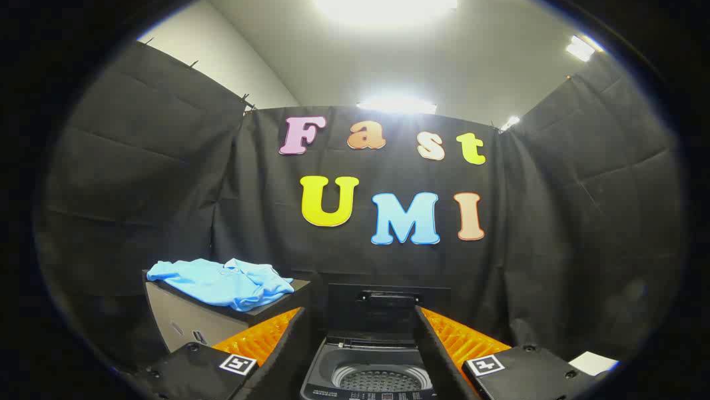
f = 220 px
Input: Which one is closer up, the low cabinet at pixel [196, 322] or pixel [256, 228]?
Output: the low cabinet at pixel [196, 322]
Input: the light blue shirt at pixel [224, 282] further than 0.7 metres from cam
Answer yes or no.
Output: no
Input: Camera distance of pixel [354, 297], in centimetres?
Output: 53.8 centimetres
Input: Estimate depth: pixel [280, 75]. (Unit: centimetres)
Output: 244.1 centimetres
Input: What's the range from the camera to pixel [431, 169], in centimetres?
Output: 119.8 centimetres
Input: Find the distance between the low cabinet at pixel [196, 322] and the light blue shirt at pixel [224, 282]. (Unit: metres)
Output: 0.126 metres
